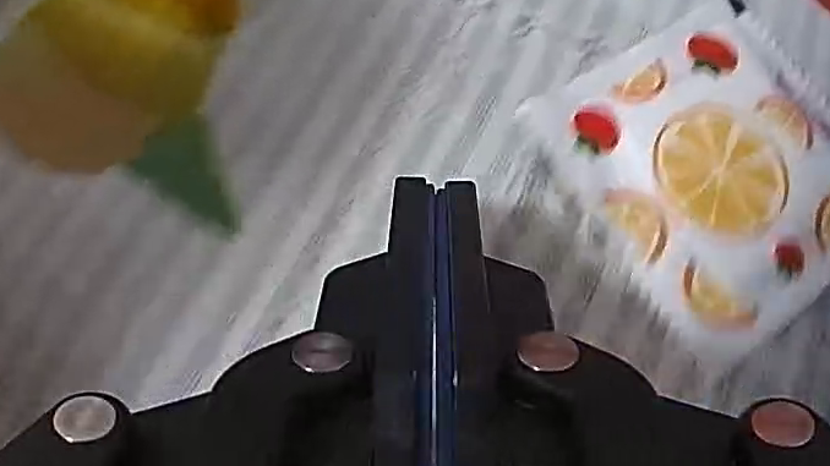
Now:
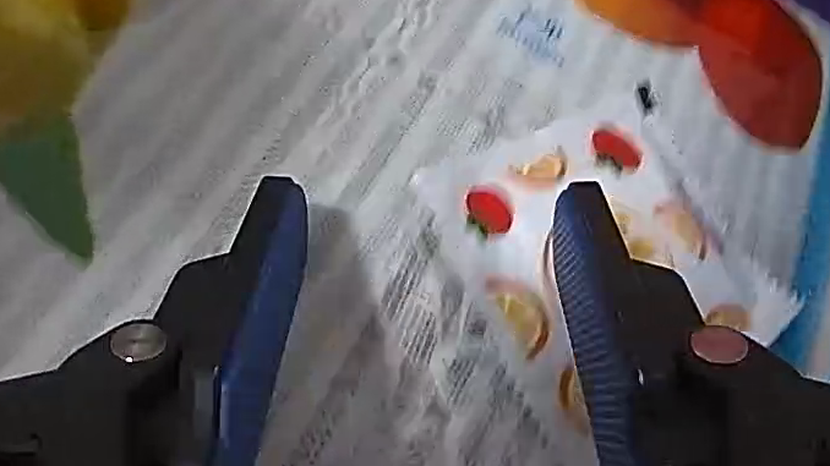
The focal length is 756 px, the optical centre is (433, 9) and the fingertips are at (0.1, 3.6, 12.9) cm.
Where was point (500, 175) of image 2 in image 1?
[603, 94]
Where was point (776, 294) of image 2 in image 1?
out of view
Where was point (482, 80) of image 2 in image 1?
[576, 10]
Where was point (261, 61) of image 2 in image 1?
[367, 31]
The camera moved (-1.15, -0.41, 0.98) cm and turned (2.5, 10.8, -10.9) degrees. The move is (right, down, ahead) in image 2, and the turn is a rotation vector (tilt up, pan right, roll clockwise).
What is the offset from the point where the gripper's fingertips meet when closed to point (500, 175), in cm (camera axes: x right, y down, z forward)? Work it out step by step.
Same point in image 1: (603, 94)
Lens distortion: small
Without the rotation = (603, 94) rotated by (-2.5, -10.8, 10.9) degrees = (437, 142)
Shift in x = 437 - 500 = -63 px
Pixels from centre = 437 - 433 = 4 px
Depth = (focal length * move right - pixels from centre * move ahead) / shift = (756 * (-1.15) - 4 * 0.98) / (-63) = (-869.4 - 3.92) / (-63) = -873.32 / (-63) = 13.9 cm
Right of the camera = (x - centre x) * depth / focal length = (500 - 433) * 13.9 / 756 = 1.2 cm
Down from the camera = (y - centre y) * depth / focal length = (175 - 9) * 13.9 / 756 = 3.1 cm
Offset = (right, down, depth) - fingertips = (1.2, 3.1, 13.9) - (0.1, 3.6, 12.9) = (1.1, -0.5, 1.0) cm
Would the fingertips close on that exact spot? maybe
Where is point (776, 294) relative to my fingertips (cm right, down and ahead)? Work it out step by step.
Same point in image 1: out of view, so can't triangulate
Depth by eye ~ 14.3 cm
Right of the camera ~ 7.4 cm
Down from the camera ~ 6.2 cm
Offset = (right, down, depth) - fingertips = (7.4, 6.2, 14.3) - (0.1, 3.6, 12.9) = (7.3, 2.6, 1.4) cm
Would the fingertips close on that exact spot? no
